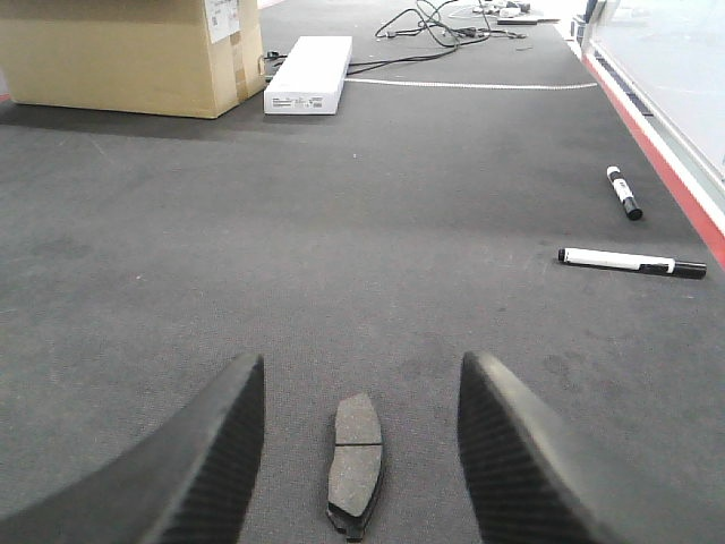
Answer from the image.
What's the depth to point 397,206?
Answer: 75.3 cm
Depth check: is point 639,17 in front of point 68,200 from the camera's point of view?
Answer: No
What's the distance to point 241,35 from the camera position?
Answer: 114.7 cm
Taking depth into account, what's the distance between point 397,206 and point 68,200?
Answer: 45.1 cm
